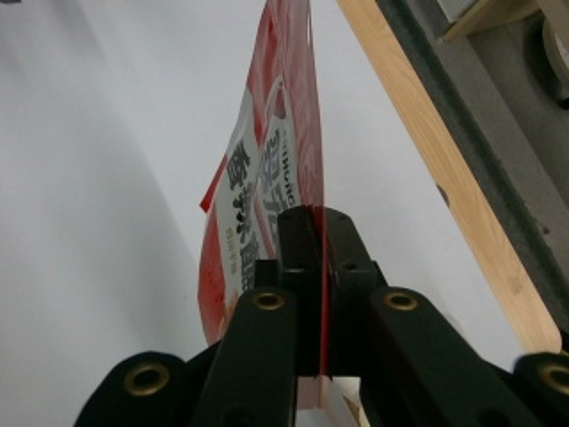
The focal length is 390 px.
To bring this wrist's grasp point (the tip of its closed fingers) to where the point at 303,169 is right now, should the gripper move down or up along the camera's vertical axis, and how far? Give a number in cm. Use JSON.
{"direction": "up", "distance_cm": 2.1}

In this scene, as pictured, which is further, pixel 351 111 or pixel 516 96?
pixel 516 96

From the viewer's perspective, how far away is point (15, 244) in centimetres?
30.8

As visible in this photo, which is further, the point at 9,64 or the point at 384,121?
the point at 384,121

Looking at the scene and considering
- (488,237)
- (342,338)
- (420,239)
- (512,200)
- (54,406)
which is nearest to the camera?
(342,338)

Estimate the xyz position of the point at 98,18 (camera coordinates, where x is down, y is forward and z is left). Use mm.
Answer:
(-200, 389, 191)

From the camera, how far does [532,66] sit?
5.401 feet

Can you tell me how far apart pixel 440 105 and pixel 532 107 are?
471 millimetres

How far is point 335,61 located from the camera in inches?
18.89

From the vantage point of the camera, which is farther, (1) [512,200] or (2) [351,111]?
(1) [512,200]

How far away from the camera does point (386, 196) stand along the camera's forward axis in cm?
45.0

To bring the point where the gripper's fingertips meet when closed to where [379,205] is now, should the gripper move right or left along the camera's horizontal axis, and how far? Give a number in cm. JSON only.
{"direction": "right", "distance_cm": 10.2}

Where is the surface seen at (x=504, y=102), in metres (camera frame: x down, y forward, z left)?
(-0.436, 1.524, -0.861)

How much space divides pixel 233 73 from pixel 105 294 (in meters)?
0.265

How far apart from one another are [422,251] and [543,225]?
4.081ft

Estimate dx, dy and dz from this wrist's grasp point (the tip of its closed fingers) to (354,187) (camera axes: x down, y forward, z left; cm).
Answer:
(-3.8, 32.6, -7.3)

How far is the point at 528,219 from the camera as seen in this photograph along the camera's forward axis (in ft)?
4.583

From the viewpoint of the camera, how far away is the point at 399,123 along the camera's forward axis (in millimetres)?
487

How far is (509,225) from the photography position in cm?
136.0

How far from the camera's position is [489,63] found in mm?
1562

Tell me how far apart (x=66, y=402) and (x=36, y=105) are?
0.257 meters

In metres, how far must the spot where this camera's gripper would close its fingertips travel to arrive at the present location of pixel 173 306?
0.259

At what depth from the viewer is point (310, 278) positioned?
8.1 centimetres

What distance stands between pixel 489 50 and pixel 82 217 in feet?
5.723

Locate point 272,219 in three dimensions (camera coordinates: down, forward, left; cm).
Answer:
(0.2, 13.9, 0.4)

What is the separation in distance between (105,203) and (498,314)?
449 mm

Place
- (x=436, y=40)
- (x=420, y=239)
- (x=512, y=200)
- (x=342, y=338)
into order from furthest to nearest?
(x=436, y=40) → (x=512, y=200) → (x=420, y=239) → (x=342, y=338)
